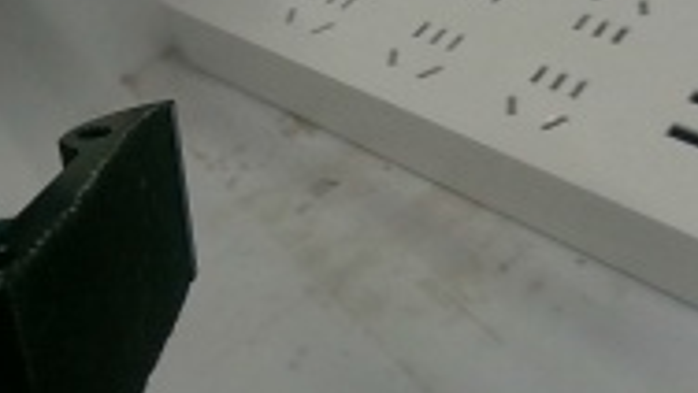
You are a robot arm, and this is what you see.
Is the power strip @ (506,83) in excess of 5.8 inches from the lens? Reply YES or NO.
YES
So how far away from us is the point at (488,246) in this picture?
23.0 centimetres
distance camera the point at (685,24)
22.8 centimetres
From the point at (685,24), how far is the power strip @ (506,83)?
5.6 centimetres
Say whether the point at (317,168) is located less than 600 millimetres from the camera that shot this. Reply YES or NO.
YES
